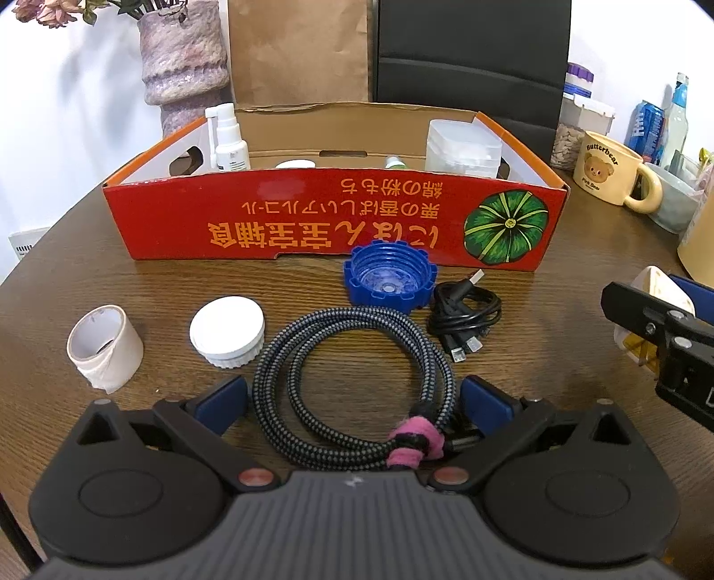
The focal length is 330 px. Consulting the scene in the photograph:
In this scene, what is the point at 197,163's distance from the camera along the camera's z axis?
12.12 inches

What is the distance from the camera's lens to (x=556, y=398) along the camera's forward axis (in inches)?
5.92

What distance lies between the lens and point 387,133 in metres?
0.371

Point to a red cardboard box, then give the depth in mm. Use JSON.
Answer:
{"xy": [313, 214], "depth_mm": 202}

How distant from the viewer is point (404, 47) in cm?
32.0

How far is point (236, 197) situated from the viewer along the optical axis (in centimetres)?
19.3

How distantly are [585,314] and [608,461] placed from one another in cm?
18.0

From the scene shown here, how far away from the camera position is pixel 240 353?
0.519 ft

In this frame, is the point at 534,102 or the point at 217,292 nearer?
the point at 217,292

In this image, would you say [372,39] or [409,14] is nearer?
[409,14]

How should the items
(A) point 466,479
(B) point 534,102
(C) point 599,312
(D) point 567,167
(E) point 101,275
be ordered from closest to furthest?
(A) point 466,479 < (C) point 599,312 < (E) point 101,275 < (B) point 534,102 < (D) point 567,167

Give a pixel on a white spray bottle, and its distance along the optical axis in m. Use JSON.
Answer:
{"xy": [228, 143], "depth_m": 0.246}

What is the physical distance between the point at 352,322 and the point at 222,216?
0.366 ft

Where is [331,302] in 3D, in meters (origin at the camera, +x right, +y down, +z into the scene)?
(-0.014, 0.002, 0.203)

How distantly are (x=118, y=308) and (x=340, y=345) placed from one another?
13.4 centimetres

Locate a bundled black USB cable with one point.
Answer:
(467, 312)

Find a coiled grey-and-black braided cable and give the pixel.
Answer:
[353, 321]

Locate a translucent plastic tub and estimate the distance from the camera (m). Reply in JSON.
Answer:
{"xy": [462, 147], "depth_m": 0.196}

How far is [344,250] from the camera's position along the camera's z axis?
222 millimetres

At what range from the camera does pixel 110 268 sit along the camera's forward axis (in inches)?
9.08

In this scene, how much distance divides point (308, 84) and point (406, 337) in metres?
0.397

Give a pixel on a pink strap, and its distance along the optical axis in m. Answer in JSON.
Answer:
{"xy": [417, 440], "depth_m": 0.114}

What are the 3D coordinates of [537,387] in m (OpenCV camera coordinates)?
(0.099, 0.048, 0.157)
